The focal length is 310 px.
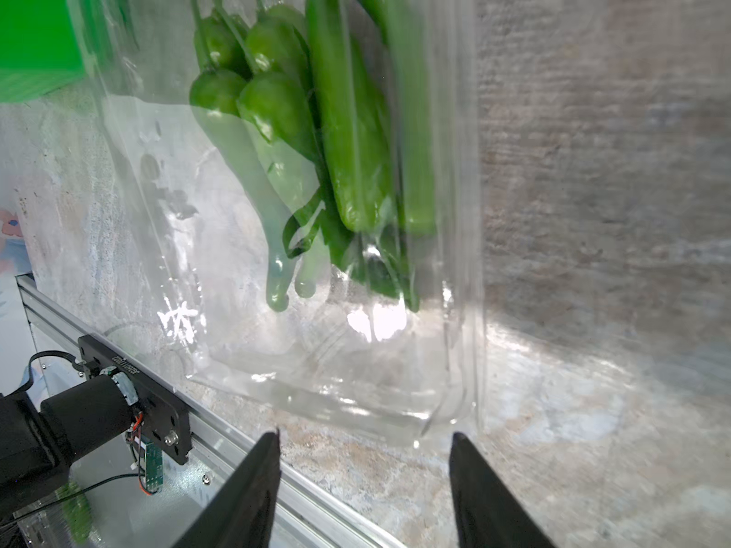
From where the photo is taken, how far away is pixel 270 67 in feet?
0.358

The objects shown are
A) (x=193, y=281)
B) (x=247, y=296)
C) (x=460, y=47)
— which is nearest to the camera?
(x=460, y=47)

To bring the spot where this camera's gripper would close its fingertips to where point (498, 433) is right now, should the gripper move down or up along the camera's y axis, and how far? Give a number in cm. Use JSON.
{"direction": "down", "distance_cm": 2.0}

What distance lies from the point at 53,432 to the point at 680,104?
0.456m

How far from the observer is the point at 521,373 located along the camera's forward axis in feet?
0.439

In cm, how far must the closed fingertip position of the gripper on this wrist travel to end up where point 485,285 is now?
7.7

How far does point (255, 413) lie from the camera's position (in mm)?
243

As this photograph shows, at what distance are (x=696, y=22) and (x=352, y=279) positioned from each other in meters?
0.142

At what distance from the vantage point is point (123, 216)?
0.889ft

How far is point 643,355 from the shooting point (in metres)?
0.111

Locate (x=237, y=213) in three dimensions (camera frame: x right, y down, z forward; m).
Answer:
(-0.081, -0.036, 0.197)

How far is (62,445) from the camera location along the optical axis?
0.281 metres

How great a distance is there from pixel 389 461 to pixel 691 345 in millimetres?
151

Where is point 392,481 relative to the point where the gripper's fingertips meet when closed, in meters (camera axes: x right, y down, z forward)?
(0.015, 0.067, 0.092)

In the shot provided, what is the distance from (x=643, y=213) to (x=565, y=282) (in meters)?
0.032

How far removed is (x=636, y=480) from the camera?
4.77 inches

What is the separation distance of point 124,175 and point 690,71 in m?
0.334

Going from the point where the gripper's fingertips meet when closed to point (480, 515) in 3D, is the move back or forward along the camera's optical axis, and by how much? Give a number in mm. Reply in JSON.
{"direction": "back", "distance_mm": 25}

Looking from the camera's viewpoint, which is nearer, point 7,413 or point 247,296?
point 247,296

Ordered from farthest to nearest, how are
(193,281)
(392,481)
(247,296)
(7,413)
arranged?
(7,413), (193,281), (247,296), (392,481)

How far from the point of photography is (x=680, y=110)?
0.092 metres

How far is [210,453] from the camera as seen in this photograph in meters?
0.296

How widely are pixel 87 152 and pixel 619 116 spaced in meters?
0.375

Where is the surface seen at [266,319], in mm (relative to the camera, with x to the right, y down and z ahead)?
(-66, 29, 208)

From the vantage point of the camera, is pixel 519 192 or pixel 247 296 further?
pixel 247 296

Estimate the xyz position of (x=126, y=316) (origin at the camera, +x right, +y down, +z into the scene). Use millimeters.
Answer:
(-242, 40, 315)

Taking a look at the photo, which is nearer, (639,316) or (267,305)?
(639,316)
